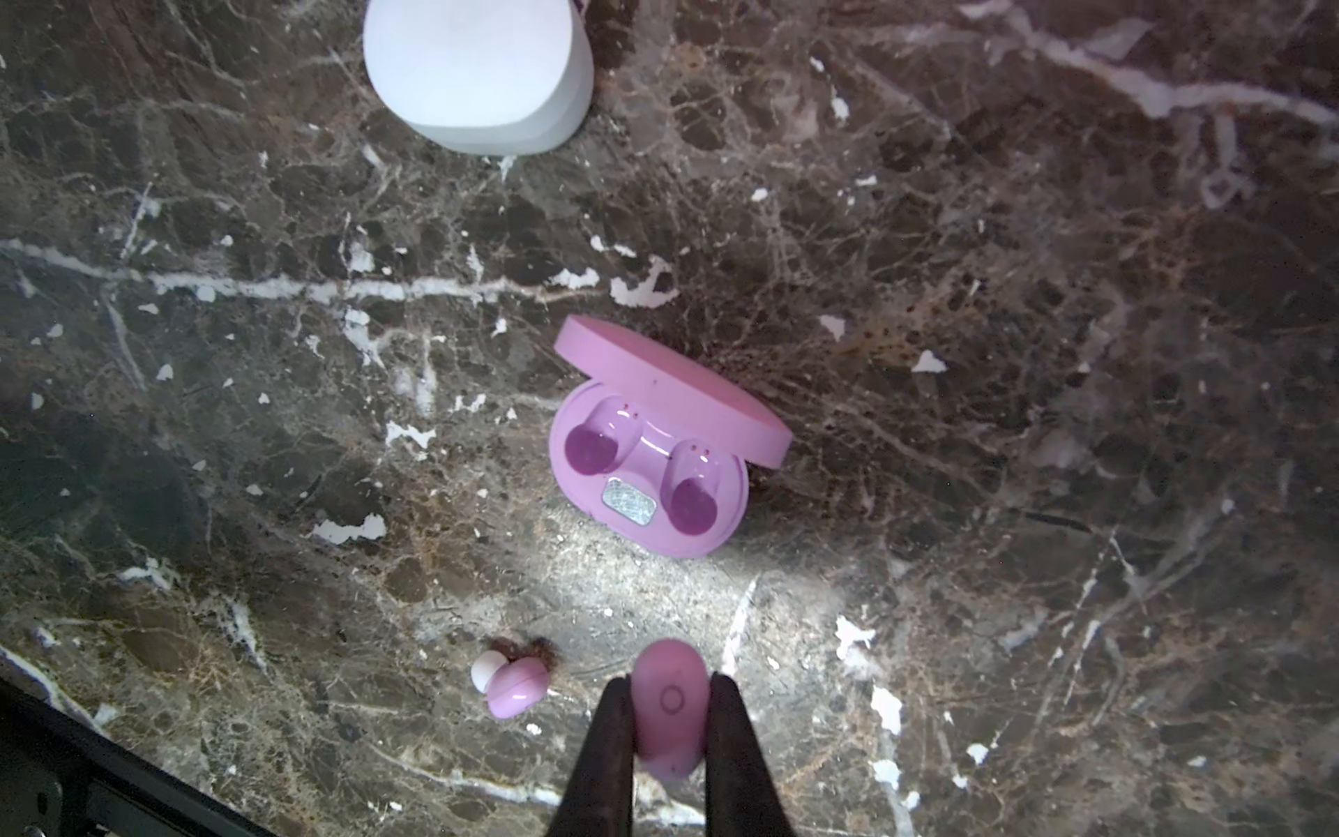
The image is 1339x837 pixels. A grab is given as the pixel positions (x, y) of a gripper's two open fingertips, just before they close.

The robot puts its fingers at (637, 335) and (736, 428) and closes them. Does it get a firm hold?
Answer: No

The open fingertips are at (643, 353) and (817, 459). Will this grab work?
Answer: No

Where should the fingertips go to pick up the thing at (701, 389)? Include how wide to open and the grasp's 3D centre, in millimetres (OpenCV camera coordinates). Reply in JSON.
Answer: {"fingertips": [[657, 443], [717, 317]], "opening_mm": 34, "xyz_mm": [6, -13, 122]}

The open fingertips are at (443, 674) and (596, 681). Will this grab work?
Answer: Yes

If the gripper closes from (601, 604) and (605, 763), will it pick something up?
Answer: No

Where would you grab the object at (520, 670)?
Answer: [[513, 619], [519, 729]]

